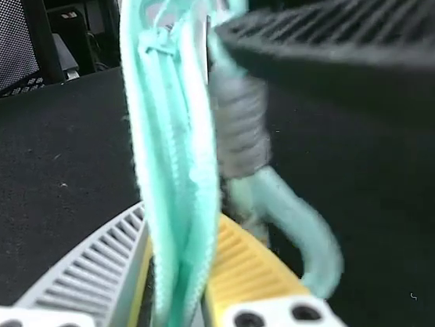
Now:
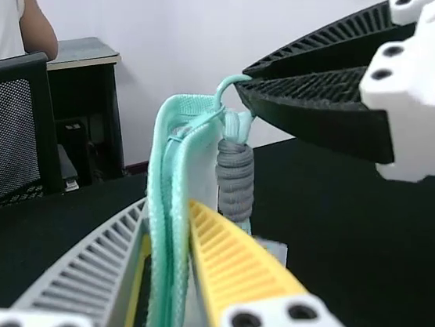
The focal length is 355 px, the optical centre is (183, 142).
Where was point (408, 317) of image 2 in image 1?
[411, 184]
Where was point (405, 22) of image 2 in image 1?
out of view
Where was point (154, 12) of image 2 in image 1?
out of view
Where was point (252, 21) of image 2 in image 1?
out of view
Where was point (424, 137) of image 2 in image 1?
out of view
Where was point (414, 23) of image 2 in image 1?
out of view
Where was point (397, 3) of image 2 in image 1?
out of view
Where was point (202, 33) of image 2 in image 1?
out of view
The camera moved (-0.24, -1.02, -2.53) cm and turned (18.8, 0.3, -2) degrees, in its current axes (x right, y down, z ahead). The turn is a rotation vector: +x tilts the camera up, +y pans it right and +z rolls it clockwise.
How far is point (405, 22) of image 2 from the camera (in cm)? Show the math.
In image 1: out of view, so can't triangulate
Depth by eye ≈ 12.7 cm
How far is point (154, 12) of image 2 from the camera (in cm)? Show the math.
In image 1: out of view, so can't triangulate
Depth by eye ≈ 159.6 cm
